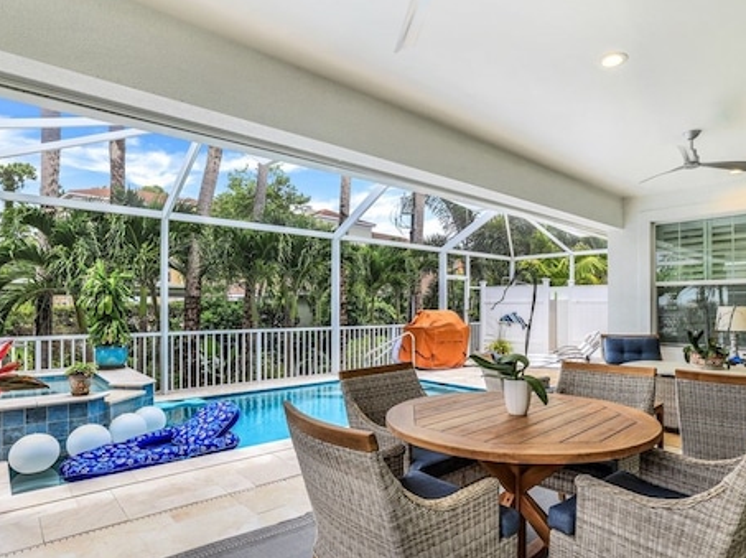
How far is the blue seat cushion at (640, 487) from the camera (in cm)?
196.1
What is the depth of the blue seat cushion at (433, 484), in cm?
193.8
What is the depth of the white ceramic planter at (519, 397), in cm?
217.4
